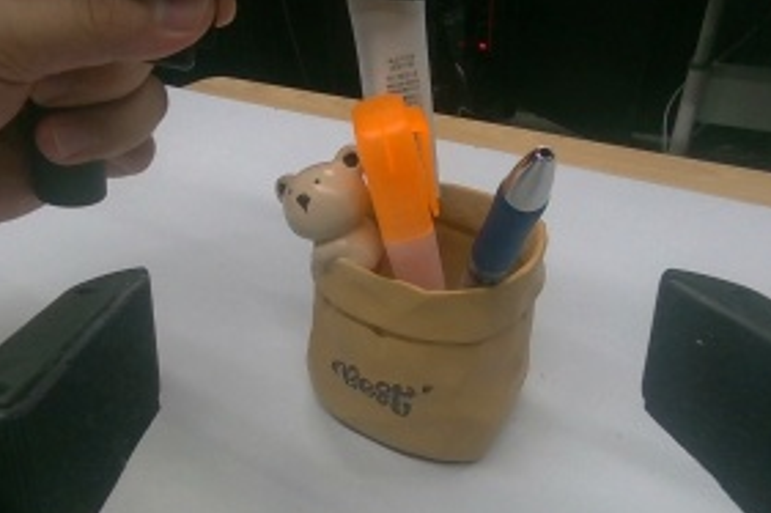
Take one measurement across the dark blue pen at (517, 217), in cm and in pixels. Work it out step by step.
Actual size ≈ 1.0 cm
Edge pixels: (493, 203), (533, 226)
Size in pixels = √((533 - 493)² + (226 - 203)²) = 46 px
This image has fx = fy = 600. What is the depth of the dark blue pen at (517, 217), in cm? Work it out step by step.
Distance = focal length · actual size / size in pixels = 600 · 1.0 / 46 = 13.0 cm
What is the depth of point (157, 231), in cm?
37.1
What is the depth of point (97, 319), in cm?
7.9
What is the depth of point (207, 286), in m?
0.32
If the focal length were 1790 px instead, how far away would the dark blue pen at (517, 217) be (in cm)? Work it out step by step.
Distance = focal length · actual size / size in pixels = 1790 · 1.0 / 46 = 38.9 cm
